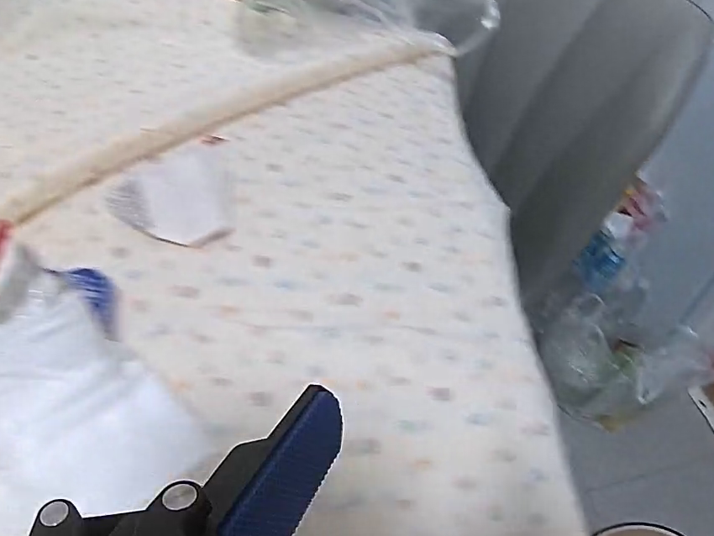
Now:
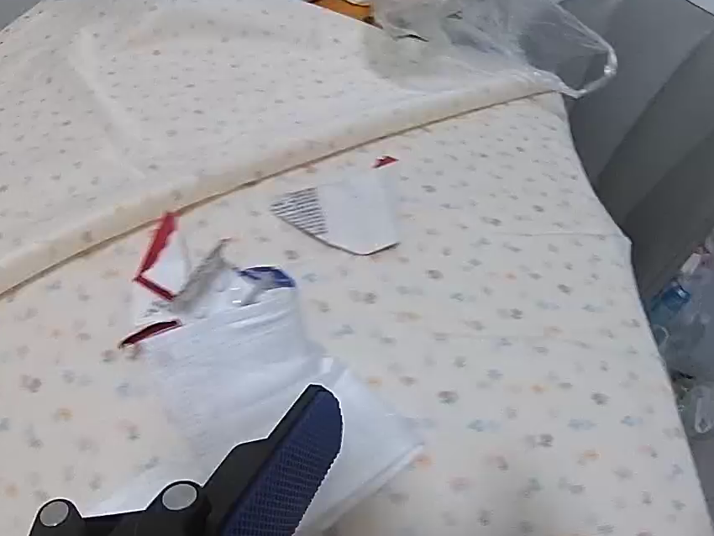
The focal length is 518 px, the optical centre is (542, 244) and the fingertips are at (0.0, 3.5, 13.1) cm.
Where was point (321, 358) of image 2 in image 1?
[124, 362]
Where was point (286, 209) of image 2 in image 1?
[116, 204]
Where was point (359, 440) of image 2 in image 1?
[153, 449]
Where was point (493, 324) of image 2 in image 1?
[323, 313]
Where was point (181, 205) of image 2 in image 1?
[22, 212]
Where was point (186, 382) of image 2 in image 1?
out of view
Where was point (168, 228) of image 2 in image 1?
[2, 236]
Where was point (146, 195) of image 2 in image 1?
out of view
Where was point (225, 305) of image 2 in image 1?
[31, 312]
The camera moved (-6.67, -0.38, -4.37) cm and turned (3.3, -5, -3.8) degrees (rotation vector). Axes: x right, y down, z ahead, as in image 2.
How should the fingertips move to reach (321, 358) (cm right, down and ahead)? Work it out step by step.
Same point in image 1: (124, 362)
Lens distortion: too large to triangulate
Depth ≈ 22.5 cm
Right of the camera ≈ -10.5 cm
Down from the camera ≈ 5.4 cm
Offset = (right, down, depth) - fingertips = (-10.5, 5.4, 22.5) - (0.0, 3.5, 13.1) = (-10.5, 1.9, 9.4) cm
Between the fingers? no
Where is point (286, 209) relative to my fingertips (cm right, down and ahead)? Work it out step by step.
Same point in image 1: (116, 204)
Lens distortion: too large to triangulate
Depth ≈ 29.1 cm
Right of the camera ≈ -15.8 cm
Down from the camera ≈ -2.1 cm
Offset = (right, down, depth) - fingertips = (-15.8, -2.1, 29.1) - (0.0, 3.5, 13.1) = (-15.8, -5.6, 16.0) cm
Between the fingers? no
